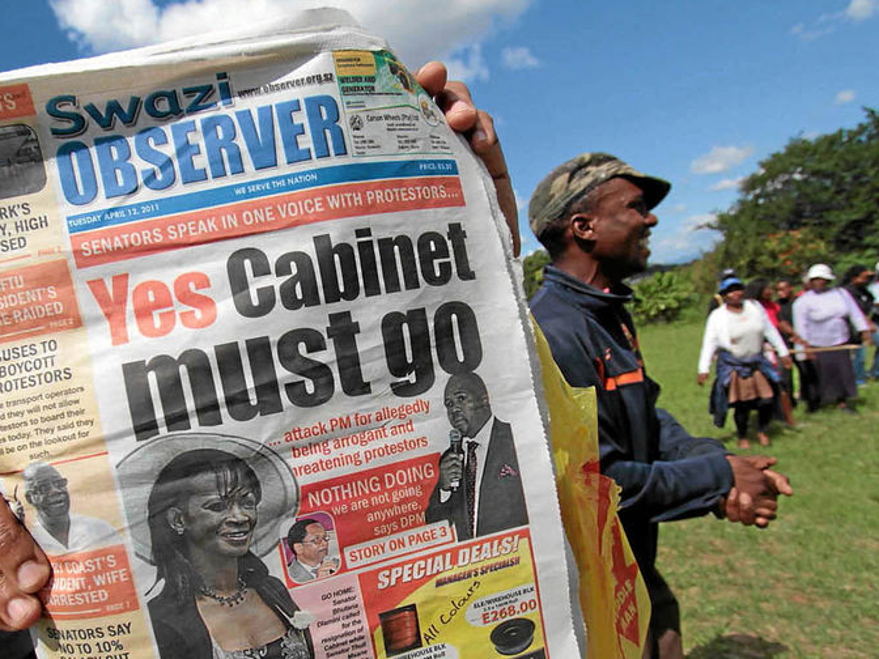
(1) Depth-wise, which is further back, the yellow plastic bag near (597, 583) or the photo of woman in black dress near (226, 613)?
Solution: the yellow plastic bag
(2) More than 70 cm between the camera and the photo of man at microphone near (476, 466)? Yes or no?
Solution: no
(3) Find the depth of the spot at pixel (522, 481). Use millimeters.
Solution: 443 mm
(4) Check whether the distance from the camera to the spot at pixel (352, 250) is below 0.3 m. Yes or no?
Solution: no
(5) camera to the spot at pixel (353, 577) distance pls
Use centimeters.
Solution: 42.4 cm
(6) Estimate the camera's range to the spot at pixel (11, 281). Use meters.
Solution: 0.394 m
